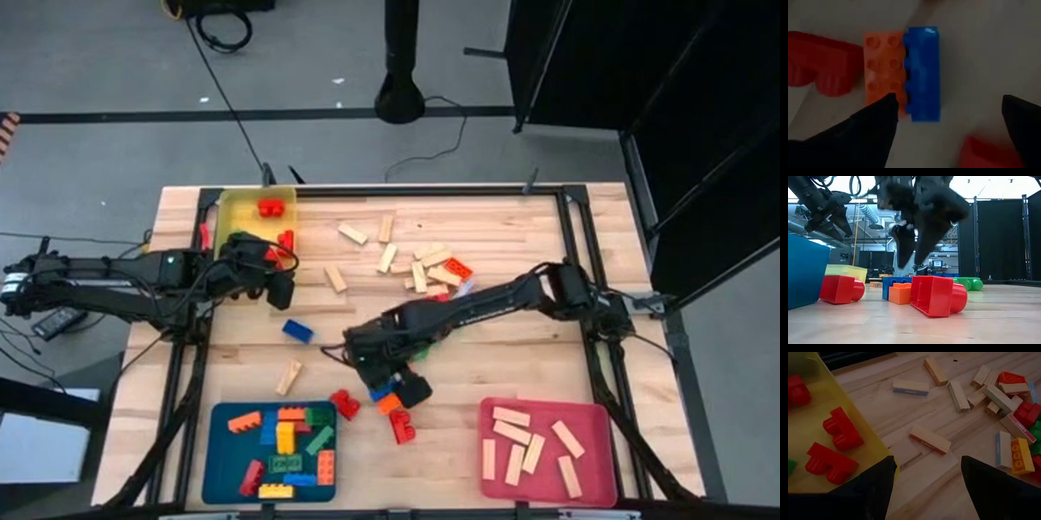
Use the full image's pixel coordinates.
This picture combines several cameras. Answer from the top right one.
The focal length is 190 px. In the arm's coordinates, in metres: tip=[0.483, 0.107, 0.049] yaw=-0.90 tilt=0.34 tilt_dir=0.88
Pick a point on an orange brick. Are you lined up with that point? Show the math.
Orange brick: at (884, 70)
Where the gripper would land: (950, 90)
Error right in the image ≈ -0.046 m
Error up in the image ≈ 0.017 m
Image right, in the arm's axes = (cos(yaw), sin(yaw)) = (cos(-0.90), sin(-0.90)) = (0.622, -0.783)
Image up, in the arm's axes = (-sin(yaw), cos(yaw)) = (0.783, 0.622)
Move = error right × image right + error up × image up = -0.046 × (0.622, -0.783) + 0.017 × (0.783, 0.622) = (-0.015, 0.047) m
Target = tip + move = (0.483, 0.107) + (-0.015, 0.047) = (0.468, 0.154) m
Distance to move = √((-0.015)² + 0.047²) = 0.049 m
Lined up (within 0.02 m)? 0.049 ≥ 0.02, so no
